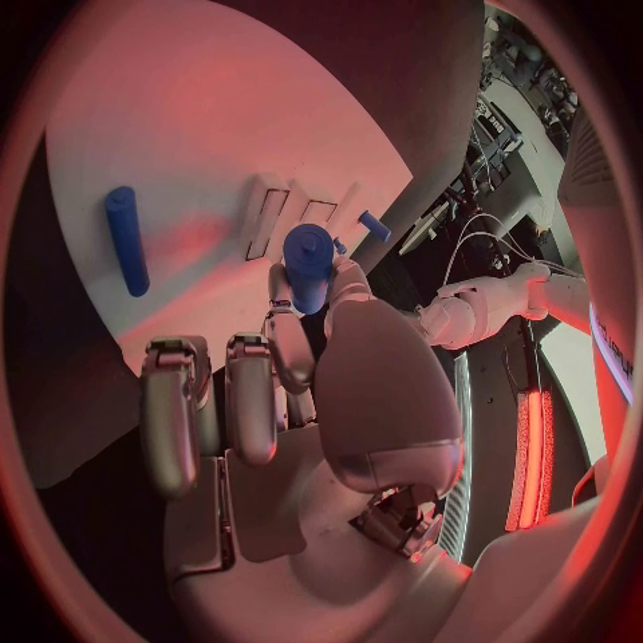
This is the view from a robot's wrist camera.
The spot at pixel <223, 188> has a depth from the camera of 8.6 cm.
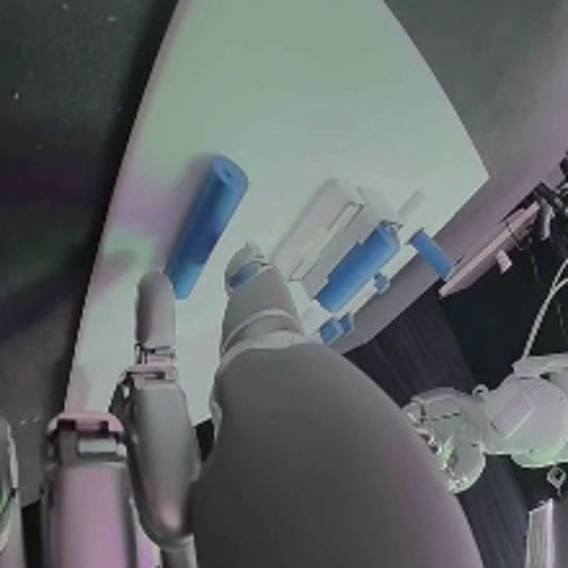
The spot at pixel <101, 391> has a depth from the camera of 18.5 cm.
